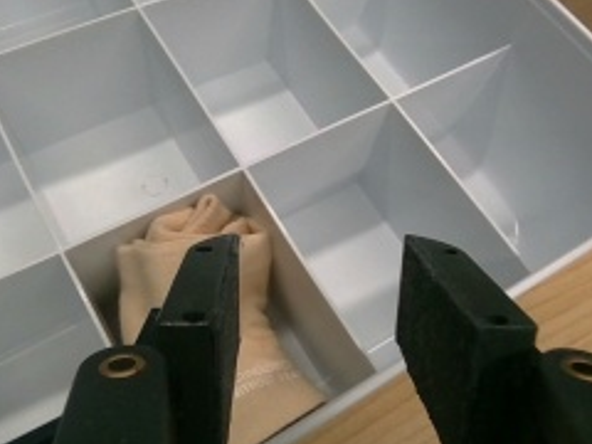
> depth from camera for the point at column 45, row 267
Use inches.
6.1 in
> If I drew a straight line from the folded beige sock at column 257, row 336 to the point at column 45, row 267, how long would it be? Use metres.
0.070 m
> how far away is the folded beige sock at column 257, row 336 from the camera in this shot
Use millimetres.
178 mm
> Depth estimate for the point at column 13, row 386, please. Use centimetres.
18.3 cm
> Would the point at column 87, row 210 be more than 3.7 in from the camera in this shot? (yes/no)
yes
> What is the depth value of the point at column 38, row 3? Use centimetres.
24.9 cm
